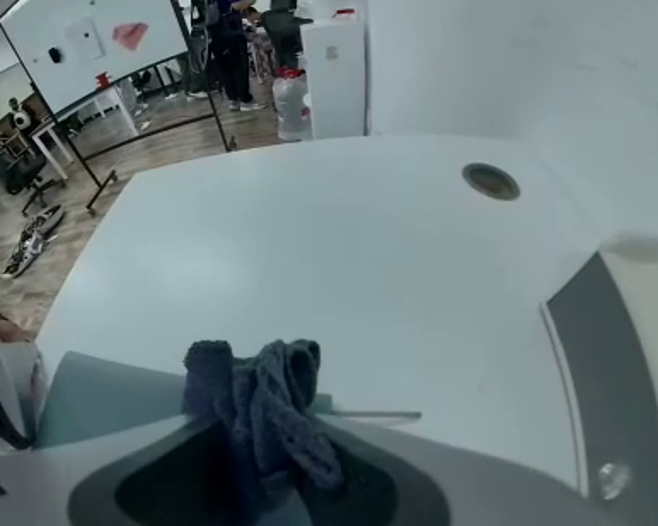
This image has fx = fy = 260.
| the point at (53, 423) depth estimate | 96 mm |
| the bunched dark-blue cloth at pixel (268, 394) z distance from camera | 89 mm |
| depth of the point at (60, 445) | 88 mm |
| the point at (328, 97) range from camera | 1229 mm |
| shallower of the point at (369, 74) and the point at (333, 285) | the point at (333, 285) |
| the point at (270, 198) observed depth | 263 mm |
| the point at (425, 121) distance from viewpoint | 674 mm |
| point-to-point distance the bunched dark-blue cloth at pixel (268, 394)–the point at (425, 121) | 785 mm |
